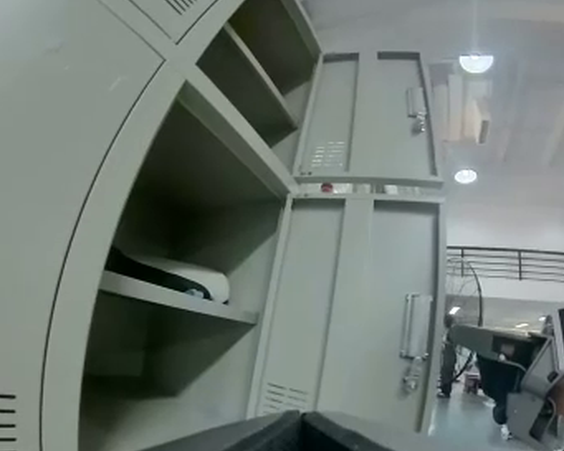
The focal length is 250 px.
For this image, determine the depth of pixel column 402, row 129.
45.7cm
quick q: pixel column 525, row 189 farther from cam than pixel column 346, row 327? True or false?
true
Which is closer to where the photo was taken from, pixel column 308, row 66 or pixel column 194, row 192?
pixel column 194, row 192
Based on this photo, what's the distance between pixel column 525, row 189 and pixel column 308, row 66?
642.0cm
